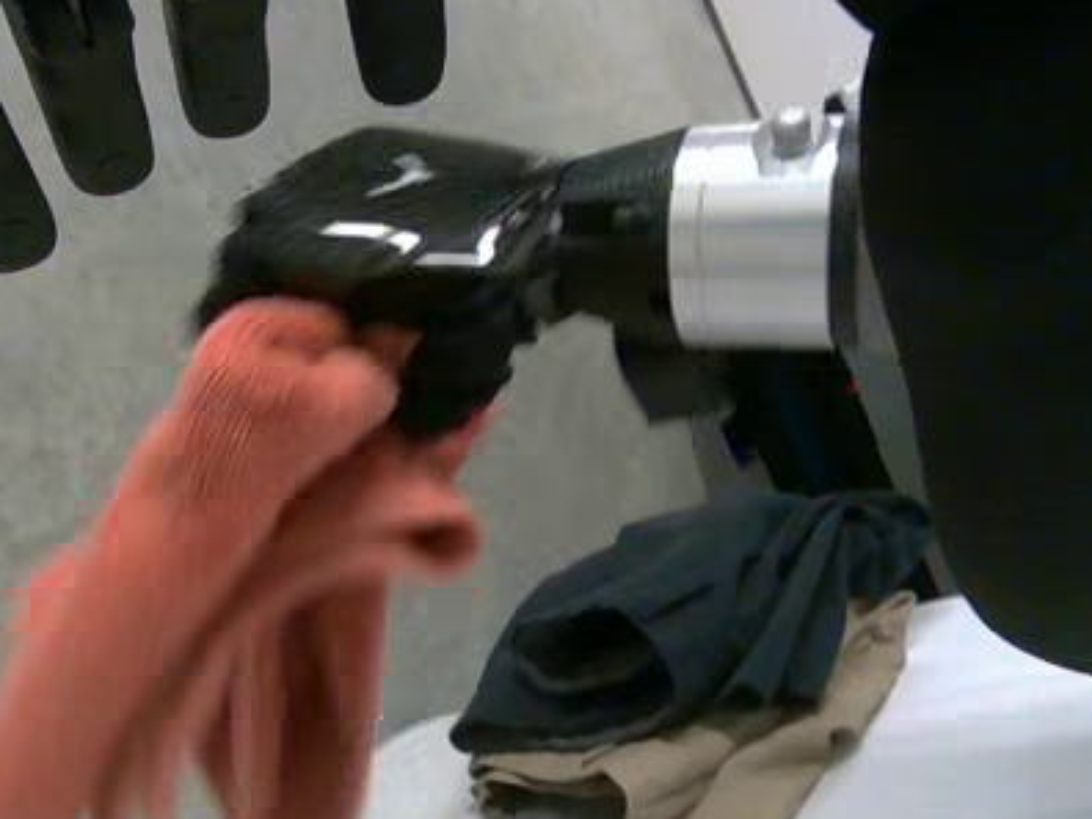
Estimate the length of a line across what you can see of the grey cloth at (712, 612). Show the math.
Real span ≈ 26.5 cm
Opposite edges: (489, 659), (913, 570)
Span in the image = √((913 - 489)² + (659 - 570)²) = 433 px
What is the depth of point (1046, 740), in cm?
51.4
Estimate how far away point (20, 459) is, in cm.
76.4
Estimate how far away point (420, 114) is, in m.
1.35
